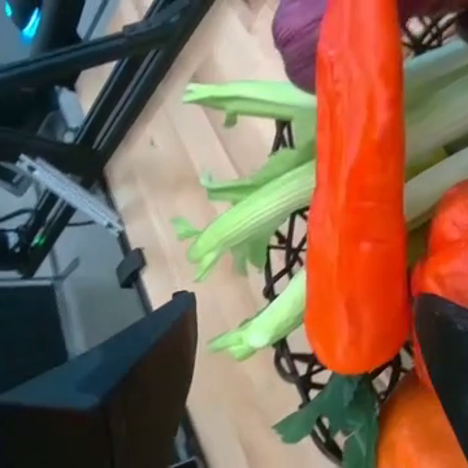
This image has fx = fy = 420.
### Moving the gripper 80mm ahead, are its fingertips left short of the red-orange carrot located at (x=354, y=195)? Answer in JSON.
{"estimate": false}

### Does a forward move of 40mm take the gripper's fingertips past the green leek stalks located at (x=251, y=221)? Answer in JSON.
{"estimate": false}

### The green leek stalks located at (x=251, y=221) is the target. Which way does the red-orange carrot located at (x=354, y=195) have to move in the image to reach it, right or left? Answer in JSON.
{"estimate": "left"}

